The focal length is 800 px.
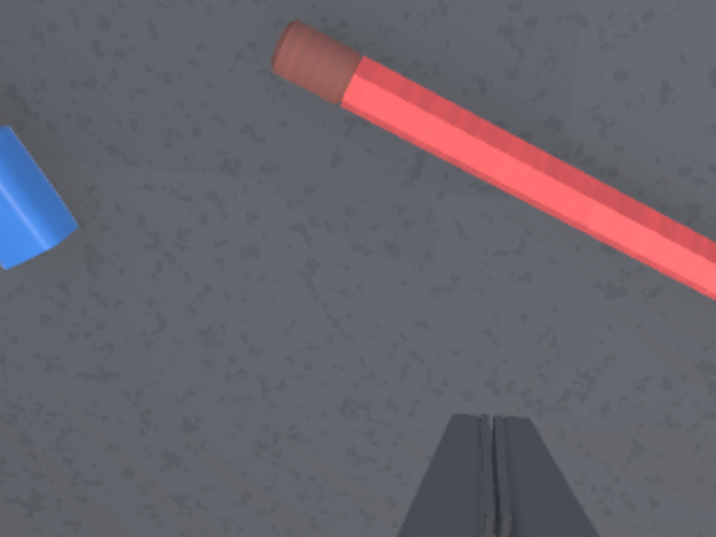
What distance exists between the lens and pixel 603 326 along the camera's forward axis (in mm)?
164

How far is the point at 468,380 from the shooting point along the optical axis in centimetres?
17.5

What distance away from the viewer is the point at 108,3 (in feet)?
0.50

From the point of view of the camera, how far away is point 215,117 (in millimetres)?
158

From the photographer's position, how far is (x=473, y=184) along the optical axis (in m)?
0.15

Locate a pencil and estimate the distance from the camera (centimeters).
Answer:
[563,191], 14.3 centimeters

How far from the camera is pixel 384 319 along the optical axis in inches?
6.75

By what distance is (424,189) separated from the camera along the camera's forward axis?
15.7 centimetres
